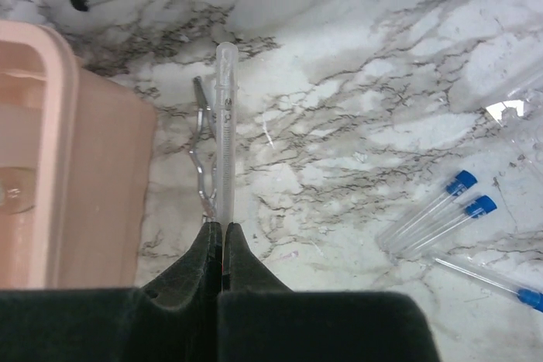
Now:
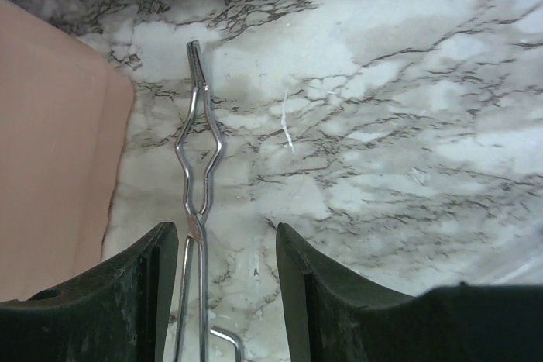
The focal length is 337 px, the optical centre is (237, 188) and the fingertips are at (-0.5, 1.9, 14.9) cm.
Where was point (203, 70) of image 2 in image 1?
[205, 95]
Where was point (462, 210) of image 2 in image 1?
[390, 177]
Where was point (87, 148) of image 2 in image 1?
[131, 157]
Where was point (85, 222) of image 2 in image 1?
[130, 210]
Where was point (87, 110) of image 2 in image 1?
[130, 131]
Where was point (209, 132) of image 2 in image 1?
[213, 139]
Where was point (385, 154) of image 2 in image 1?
[336, 144]
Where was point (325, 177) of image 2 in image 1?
[297, 164]
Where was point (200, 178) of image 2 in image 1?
[209, 172]
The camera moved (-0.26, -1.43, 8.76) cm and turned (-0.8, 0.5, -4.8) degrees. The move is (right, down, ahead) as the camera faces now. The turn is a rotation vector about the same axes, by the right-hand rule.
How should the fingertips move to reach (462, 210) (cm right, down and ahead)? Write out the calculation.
Same point in image 1: (390, 177)
Lens distortion: small
Without the rotation = (390, 177) rotated by (0.8, -0.5, 4.8) degrees = (387, 185)
Disparity in x = 387 - 462 = -75 px
Pixels from centre = 387 - 237 = 150 px
Depth = (focal length · move right - pixels from centre · move ahead) / disparity = (337 · (-0.26) - 150 · 8.76) / (-75) = (-87.62 - 1314) / (-75) = -1401.62 / (-75) = 18.7 cm
Right of the camera ≈ 12.7 cm
Down from the camera ≈ 1.3 cm
Offset = (right, down, depth) - fingertips = (12.7, 1.3, 18.7) - (-0.5, 1.9, 14.9) = (13.2, -0.6, 3.8) cm
If I closed now, would that point be between the fingertips? no
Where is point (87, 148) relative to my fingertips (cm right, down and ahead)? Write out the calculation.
Same point in image 1: (131, 157)
Lens distortion: small
Without the rotation = (131, 157) rotated by (0.8, -0.5, 4.8) degrees = (131, 143)
Disparity in x = 131 - 87 = 44 px
Pixels from centre = 131 - 237 = -106 px
Depth = (focal length · move right - pixels from centre · move ahead) / disparity = (337 · (-0.26) - (-106) · 8.76) / 44 = (-87.62 - (-928.56)) / 44 = 840.94 / 44 = 19.1 cm
Right of the camera = (x - centre x) · depth / focal length = (87 - 237) · 19.1 / 337 = -8.5 cm
Down from the camera = (y - centre y) · depth / focal length = (148 - 188) · 19.1 / 337 = -2.3 cm
Offset = (right, down, depth) - fingertips = (-8.5, -2.3, 19.1) - (-0.5, 1.9, 14.9) = (-8.0, -4.2, 4.2) cm
If I closed now, would that point be between the fingertips? no
